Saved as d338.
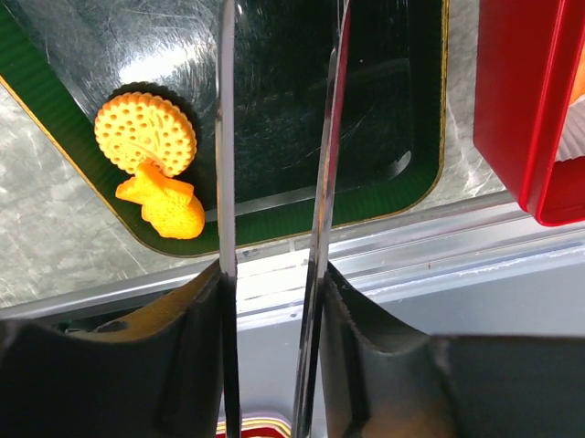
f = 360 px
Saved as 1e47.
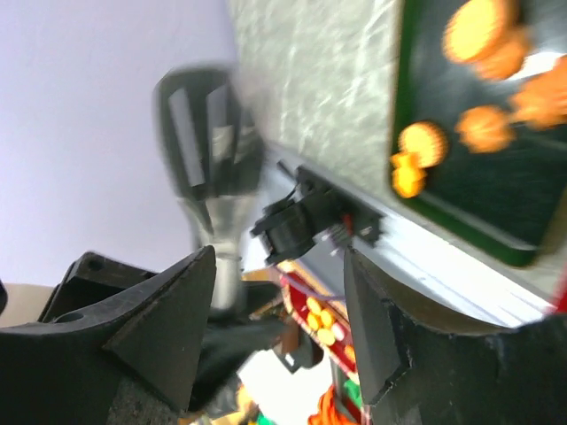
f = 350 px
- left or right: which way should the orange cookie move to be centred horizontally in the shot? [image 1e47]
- left
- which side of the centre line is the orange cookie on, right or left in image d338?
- left
